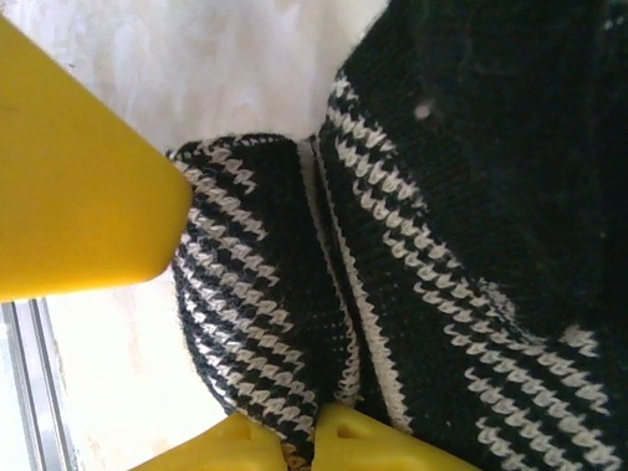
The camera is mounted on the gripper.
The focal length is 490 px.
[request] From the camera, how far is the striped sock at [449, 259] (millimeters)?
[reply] 73 mm
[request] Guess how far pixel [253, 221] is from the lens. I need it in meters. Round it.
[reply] 0.07 m
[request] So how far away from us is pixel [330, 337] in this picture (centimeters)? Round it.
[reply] 8 cm
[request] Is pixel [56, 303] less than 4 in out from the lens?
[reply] no
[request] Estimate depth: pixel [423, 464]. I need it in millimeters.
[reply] 69 mm
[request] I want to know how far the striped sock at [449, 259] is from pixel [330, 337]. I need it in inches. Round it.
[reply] 1 in
